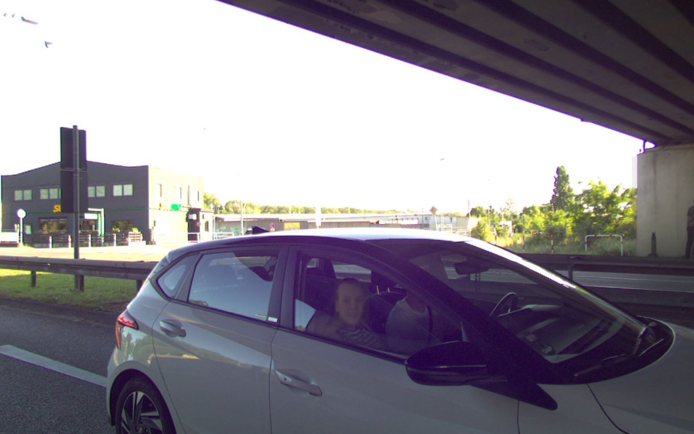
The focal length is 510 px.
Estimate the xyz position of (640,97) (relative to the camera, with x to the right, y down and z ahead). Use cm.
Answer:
(830, -330, 1511)

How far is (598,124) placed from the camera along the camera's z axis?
1860 centimetres

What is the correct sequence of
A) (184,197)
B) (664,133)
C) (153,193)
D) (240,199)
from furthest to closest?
(240,199) > (184,197) > (153,193) > (664,133)

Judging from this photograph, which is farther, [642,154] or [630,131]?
[642,154]

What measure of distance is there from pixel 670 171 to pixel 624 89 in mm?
9774

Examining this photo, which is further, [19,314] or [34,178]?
[34,178]

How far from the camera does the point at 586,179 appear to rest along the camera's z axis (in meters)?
53.8

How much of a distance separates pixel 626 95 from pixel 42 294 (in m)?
15.5

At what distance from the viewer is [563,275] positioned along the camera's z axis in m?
2.53

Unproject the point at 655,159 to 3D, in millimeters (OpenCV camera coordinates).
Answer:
(12804, -2340, 22241)

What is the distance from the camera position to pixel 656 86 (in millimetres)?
15948

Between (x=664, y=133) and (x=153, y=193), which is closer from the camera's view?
(x=664, y=133)

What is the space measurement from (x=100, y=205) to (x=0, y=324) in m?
43.9

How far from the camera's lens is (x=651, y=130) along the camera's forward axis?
71.6ft

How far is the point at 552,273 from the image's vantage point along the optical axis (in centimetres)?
258

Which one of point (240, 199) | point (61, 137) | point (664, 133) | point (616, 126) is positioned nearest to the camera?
point (61, 137)

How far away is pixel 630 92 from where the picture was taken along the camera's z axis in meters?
14.4

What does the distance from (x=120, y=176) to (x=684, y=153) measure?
43.8m

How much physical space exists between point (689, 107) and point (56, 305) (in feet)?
66.2

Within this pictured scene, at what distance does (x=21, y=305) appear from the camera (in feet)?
30.4

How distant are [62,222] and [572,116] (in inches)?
1954

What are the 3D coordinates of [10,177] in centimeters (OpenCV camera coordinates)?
(-3491, -402, 5010)

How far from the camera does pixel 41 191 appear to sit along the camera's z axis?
1946 inches
